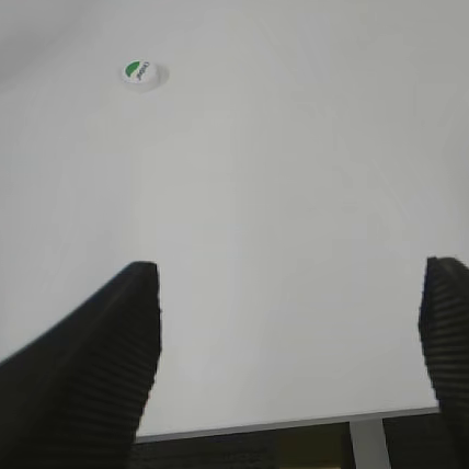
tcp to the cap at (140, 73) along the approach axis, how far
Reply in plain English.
340 mm.
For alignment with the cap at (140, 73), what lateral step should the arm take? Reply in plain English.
That's 118 mm to the left.
